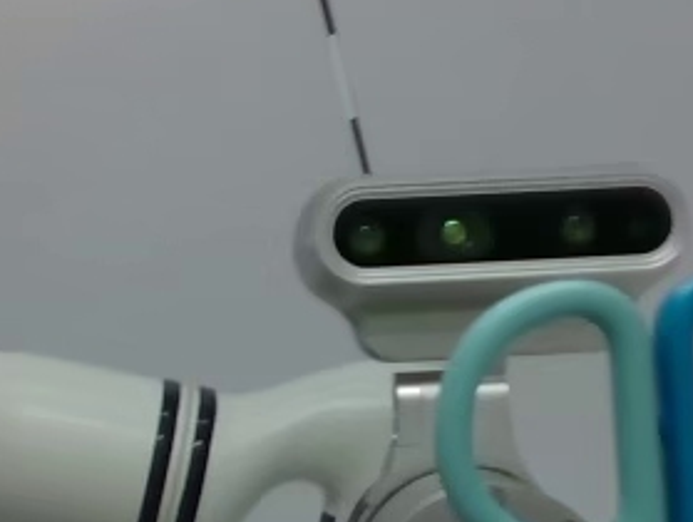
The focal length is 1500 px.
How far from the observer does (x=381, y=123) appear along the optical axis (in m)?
0.844

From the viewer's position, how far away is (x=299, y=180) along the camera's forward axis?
2.764 ft

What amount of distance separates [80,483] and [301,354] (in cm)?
34.8

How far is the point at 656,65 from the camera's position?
84.9 centimetres

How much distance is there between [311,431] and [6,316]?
363 mm

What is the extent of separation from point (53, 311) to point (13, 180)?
75 mm

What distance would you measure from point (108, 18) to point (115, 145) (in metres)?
0.068

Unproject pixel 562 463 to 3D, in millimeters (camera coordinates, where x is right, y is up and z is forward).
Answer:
(125, -117, 861)

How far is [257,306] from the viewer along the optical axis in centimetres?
84.5

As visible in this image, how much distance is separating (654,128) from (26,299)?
0.363m

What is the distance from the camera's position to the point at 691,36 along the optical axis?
0.849 meters

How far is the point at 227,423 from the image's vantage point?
0.526 metres

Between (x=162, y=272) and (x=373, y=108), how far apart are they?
0.149 metres

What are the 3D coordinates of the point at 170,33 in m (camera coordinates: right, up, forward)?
(-0.096, 0.123, 0.835)

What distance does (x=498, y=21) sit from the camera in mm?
844

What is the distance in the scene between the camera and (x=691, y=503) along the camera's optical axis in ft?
0.489

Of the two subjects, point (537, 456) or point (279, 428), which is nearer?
point (279, 428)

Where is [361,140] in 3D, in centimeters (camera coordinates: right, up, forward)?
(0.8, 6.7, 84.4)

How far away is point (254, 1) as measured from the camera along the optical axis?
837 millimetres
